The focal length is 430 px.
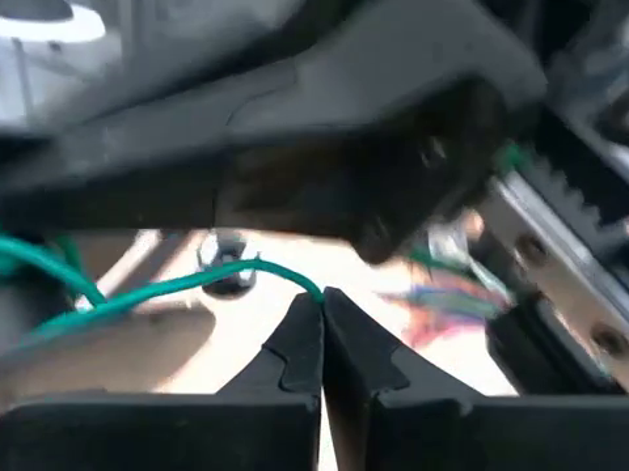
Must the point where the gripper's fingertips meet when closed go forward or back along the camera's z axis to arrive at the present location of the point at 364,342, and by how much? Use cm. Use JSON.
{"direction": "back", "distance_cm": 3.3}

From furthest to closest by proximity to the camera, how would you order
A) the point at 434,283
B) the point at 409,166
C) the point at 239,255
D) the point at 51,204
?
the point at 434,283
the point at 239,255
the point at 409,166
the point at 51,204

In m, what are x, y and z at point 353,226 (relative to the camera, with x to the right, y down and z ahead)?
(0.009, -0.002, 0.103)

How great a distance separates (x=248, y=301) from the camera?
440 mm

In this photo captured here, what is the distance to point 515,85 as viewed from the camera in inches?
2.51

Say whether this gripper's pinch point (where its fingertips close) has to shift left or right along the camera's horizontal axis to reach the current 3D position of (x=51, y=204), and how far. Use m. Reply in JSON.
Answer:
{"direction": "left", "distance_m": 0.042}

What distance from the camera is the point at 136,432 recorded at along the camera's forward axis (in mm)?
33

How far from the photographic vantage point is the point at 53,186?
0.060 m

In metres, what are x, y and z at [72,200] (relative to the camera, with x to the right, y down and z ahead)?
(-0.038, -0.006, 0.064)

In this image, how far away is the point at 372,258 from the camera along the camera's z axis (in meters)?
0.107

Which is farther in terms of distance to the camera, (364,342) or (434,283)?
(434,283)

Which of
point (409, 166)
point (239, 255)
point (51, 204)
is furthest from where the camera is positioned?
point (239, 255)

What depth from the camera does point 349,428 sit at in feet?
0.240

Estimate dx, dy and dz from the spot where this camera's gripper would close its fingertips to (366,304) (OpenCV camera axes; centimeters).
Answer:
(5.6, 5.7, 36.9)

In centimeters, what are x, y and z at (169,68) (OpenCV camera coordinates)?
(-2.5, -2.8, 7.0)

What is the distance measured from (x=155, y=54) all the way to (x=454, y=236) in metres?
0.560

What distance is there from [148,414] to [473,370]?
45.8cm

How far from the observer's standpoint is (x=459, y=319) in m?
0.484

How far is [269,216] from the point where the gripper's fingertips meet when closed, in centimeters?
3.4

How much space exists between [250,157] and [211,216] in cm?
1.7

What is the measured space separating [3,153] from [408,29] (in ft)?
0.213

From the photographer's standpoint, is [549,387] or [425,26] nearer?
[425,26]

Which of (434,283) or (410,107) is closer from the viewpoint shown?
(410,107)

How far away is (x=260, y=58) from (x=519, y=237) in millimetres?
61

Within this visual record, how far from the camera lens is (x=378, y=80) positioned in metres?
0.070

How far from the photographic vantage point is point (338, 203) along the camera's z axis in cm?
9.5
